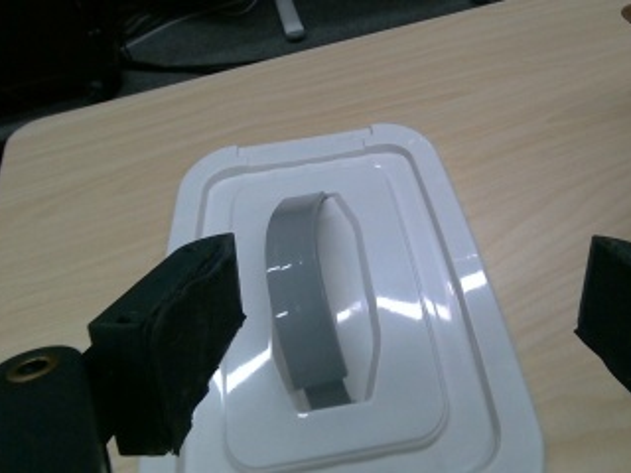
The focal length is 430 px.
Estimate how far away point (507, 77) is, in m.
0.342
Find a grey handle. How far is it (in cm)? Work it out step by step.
Pixel: (306, 296)
Edges: (271, 306), (326, 300)
Span in pixels = sqrt((326 - 271)^2 + (306 - 300)^2) = 55 px
Physical span: about 2.4 cm
Depth = focal length * physical span / span in pixels = 430 * 2.4 / 55 = 18.8 cm
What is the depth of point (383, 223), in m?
0.252
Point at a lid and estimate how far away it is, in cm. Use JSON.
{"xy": [428, 326], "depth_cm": 21.1}
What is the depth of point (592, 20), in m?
0.388
